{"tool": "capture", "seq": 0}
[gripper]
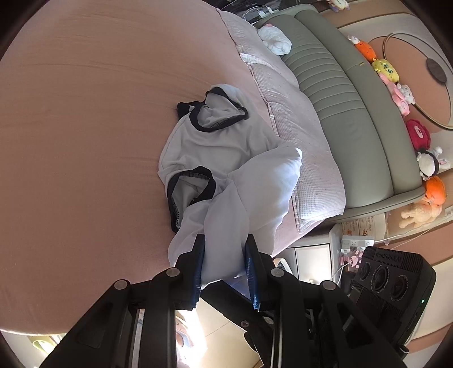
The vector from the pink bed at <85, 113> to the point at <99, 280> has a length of 20.1 cm.
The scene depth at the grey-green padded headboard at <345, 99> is 62.8 cm.
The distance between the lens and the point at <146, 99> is 22.6 cm.
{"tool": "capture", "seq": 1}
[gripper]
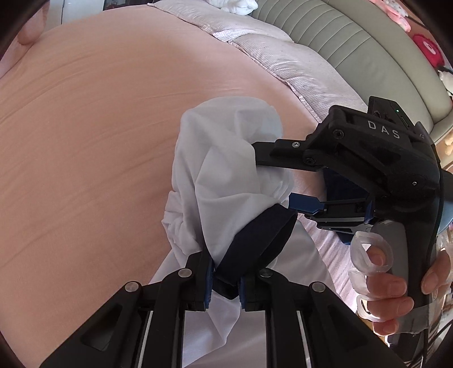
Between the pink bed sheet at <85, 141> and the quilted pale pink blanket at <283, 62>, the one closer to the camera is the pink bed sheet.
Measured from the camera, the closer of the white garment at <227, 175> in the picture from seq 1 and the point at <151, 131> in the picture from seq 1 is the white garment at <227, 175> in the picture from seq 1.
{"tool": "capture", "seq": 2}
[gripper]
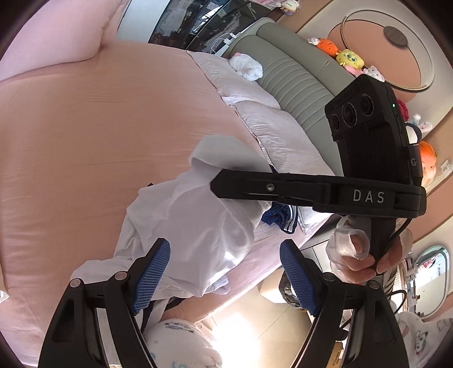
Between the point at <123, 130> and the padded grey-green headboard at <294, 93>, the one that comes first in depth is the point at <123, 130>.
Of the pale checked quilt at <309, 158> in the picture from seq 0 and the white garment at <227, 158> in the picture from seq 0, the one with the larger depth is the pale checked quilt.
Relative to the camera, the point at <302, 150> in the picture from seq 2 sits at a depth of 73.7 cm.
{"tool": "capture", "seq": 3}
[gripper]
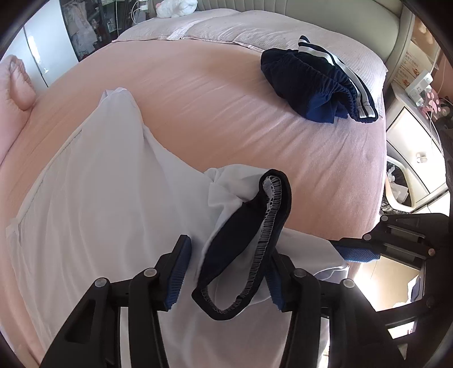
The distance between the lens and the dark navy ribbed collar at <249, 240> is 10.4 cm.
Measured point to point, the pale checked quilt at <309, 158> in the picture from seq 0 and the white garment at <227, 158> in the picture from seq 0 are 36.1 cm apart.
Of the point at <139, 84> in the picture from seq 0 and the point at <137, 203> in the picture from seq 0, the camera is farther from the point at <139, 84> in the picture from seq 0.
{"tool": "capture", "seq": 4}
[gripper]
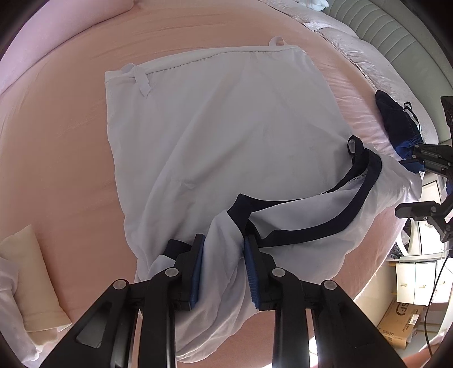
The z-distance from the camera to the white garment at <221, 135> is 16.3 cm.
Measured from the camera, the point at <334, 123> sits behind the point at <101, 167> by 5.2 cm.
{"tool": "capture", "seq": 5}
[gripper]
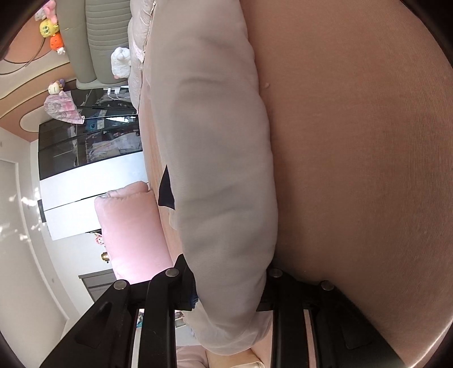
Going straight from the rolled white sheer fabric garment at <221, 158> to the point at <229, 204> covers 1.8 cm.
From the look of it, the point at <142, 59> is 56.1 cm from the camera.
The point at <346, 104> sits 4.2 cm from the camera.
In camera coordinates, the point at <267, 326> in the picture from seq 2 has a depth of 72.0 cm.
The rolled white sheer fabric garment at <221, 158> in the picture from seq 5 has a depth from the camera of 6.6 cm.
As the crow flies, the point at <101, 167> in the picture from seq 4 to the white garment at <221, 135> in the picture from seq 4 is 12.6 cm.
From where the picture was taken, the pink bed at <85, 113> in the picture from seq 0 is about 15.5 cm away.
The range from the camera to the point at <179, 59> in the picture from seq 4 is 19.4 cm.
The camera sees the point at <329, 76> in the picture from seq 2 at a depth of 71.4 cm.
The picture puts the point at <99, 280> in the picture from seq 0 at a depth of 13.2 cm.
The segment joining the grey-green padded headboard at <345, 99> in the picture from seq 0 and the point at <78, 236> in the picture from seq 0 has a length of 105.1 cm.
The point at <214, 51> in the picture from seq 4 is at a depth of 20.8 cm.
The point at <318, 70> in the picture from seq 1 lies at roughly 41.2 cm from the camera.
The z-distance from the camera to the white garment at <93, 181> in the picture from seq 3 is 15.4 cm.
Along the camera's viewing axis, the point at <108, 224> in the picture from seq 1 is 12.0 cm out.
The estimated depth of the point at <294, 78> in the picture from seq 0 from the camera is 74.6 cm.
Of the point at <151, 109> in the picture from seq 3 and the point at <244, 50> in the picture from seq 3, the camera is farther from the point at <244, 50> in the picture from seq 3.
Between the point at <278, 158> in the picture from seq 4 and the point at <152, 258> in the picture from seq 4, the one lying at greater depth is the point at <278, 158> in the picture from seq 4.
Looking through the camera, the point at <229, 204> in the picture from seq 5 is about 6.9 cm away.
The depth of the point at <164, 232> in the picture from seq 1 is 13.6 cm.
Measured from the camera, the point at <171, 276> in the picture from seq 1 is 7.7 cm away.
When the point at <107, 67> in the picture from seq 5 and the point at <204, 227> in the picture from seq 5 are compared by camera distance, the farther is the point at <107, 67> in the picture from seq 5.
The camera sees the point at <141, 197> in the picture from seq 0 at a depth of 19.4 cm.
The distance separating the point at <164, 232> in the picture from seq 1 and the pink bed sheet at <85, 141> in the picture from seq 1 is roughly 12.8 cm.
